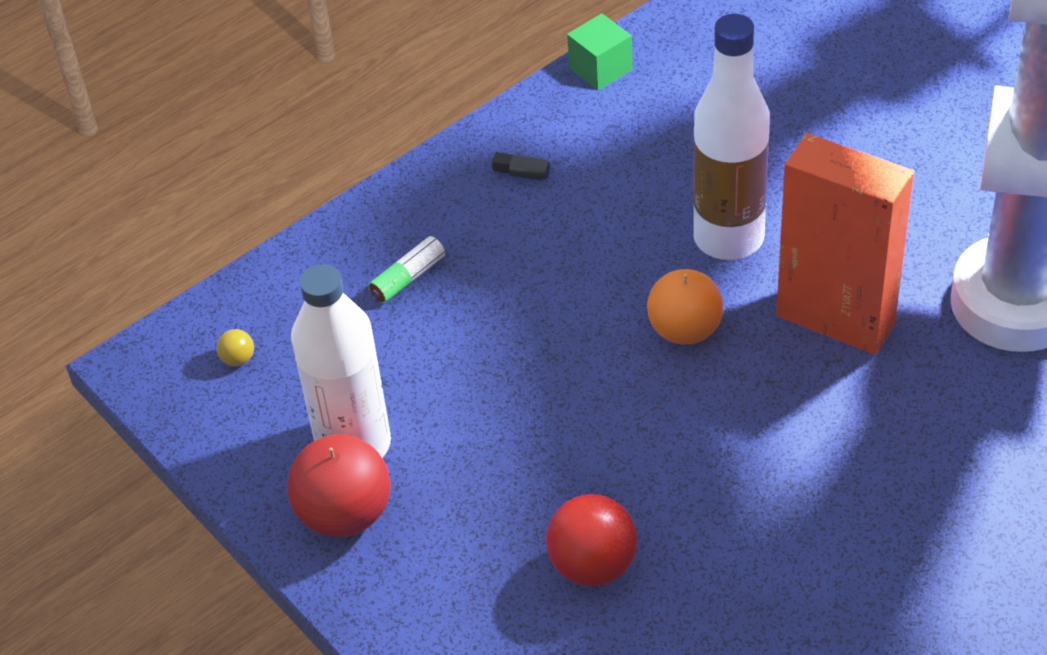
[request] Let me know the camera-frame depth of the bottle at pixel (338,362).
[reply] Roughly 1.48 meters from the viewpoint.
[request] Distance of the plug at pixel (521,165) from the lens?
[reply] Close to 1.76 meters.
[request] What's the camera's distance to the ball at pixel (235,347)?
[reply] The depth is 1.63 meters.
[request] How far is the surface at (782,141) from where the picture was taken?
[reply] 1.79 meters, roughly.
